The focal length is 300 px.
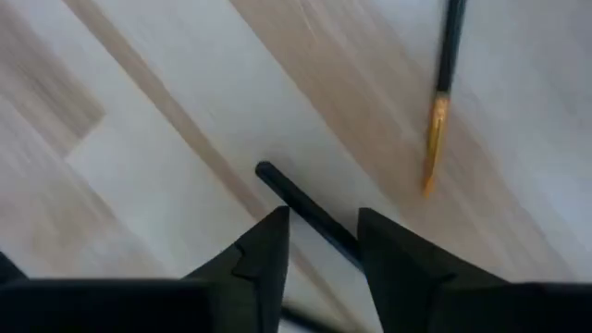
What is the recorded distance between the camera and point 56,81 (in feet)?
0.36

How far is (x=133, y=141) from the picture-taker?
0.11 metres

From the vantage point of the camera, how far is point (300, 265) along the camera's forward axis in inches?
4.70

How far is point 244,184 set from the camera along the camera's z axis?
0.11 m

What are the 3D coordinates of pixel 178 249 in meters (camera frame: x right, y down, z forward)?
(-0.048, 0.033, 0.123)

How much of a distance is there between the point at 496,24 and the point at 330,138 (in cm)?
6.3

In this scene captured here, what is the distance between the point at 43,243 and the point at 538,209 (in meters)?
0.20

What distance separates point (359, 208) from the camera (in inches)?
4.40

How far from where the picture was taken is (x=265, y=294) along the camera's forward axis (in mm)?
66

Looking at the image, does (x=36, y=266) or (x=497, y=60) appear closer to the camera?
(x=497, y=60)

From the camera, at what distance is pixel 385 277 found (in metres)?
0.08

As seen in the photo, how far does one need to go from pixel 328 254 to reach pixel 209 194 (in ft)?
0.17

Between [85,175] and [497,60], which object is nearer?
[497,60]

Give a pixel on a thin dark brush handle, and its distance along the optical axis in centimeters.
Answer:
(305, 212), 11.1 centimeters

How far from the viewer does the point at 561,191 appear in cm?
10.4

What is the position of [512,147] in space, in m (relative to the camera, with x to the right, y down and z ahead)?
(0.074, -0.007, 0.102)

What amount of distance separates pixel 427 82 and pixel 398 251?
59 millimetres
